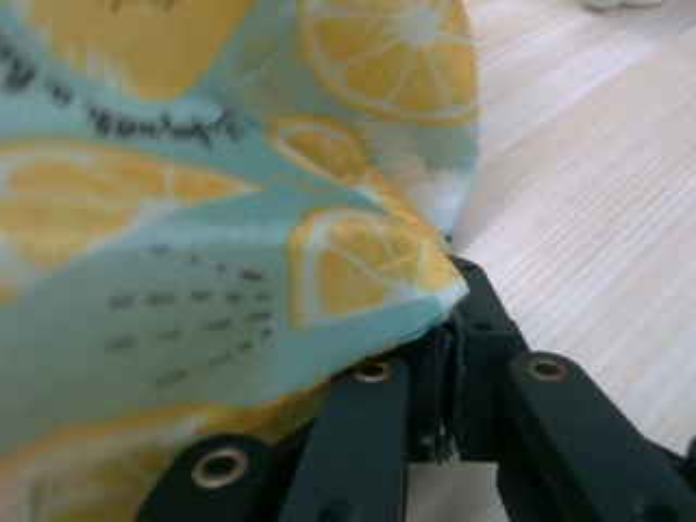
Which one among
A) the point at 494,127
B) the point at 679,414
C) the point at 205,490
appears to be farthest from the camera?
the point at 494,127

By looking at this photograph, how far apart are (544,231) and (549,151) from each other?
3.4 cm

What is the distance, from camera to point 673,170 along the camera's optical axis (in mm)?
142

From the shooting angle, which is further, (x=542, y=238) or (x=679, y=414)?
(x=542, y=238)

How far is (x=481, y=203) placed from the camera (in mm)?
141

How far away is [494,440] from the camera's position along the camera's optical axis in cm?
7.7

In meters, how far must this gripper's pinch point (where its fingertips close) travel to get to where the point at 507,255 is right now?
0.03

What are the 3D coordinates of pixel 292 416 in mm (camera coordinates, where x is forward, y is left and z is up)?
(77, 9, -25)

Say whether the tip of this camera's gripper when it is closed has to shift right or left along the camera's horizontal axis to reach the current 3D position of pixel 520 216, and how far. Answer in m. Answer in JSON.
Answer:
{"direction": "right", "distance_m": 0.032}

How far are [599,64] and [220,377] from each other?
18.0 cm

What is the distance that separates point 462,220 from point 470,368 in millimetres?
69

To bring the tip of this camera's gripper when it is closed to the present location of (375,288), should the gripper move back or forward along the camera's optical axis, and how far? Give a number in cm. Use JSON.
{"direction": "back", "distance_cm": 3.6}

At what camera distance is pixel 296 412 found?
0.252 ft

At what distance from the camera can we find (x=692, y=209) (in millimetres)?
133

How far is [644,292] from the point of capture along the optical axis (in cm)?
12.0

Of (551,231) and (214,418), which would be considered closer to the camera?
(214,418)

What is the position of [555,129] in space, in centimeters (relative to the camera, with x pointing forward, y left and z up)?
(15.6, -7.1, 4.5)

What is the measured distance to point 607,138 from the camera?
15.1 cm

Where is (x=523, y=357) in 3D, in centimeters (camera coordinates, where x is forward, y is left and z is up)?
(7.2, -2.7, -1.5)

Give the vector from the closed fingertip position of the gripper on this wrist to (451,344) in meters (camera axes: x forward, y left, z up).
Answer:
(-0.031, 0.002, -0.007)

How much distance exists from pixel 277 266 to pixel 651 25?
0.20m

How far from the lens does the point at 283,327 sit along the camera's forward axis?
0.240 feet

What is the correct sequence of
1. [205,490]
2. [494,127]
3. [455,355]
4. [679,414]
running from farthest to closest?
[494,127]
[679,414]
[455,355]
[205,490]

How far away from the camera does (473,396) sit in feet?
0.25

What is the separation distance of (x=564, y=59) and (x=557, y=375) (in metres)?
0.15

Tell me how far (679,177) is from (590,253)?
0.150ft

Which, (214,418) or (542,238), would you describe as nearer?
(214,418)
